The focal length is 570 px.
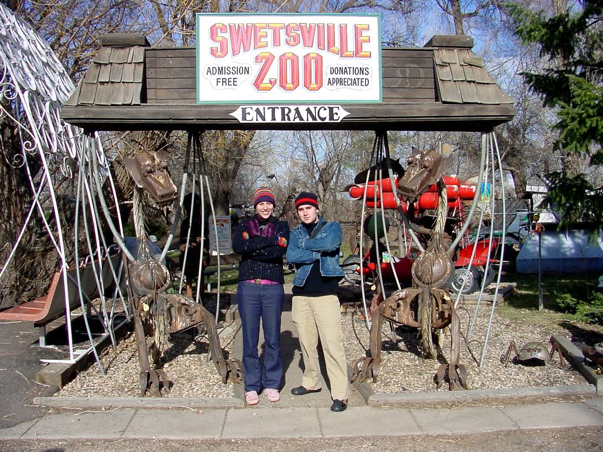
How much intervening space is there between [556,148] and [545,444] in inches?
193

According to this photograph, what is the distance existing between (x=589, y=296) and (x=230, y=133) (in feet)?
26.6

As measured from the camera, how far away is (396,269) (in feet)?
30.4

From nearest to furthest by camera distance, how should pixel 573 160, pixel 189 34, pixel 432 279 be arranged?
pixel 432 279 → pixel 189 34 → pixel 573 160

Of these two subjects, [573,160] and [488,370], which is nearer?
[488,370]

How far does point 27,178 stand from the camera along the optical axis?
8648mm

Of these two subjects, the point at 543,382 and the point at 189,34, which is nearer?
the point at 543,382

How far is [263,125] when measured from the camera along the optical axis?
17.1 ft

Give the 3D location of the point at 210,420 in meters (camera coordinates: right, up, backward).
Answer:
(-0.70, -1.51, -4.42)

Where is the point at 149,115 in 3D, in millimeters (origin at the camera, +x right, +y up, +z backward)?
(-1319, 960, -4973)

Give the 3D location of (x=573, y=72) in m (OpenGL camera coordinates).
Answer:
(4.02, 2.28, -8.46)

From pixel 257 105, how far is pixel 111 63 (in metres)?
1.38

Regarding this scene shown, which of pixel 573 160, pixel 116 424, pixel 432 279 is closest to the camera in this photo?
pixel 116 424

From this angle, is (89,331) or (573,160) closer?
(89,331)

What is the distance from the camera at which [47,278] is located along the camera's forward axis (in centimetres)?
891

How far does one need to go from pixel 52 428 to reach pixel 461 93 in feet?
14.2

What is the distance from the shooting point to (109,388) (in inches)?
200

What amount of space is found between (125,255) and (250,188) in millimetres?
34059

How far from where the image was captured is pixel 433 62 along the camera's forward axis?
539 centimetres

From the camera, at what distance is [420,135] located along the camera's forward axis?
2264cm

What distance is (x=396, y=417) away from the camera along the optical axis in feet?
14.7

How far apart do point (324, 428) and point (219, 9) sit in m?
11.4

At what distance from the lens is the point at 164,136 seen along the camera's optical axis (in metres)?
9.48
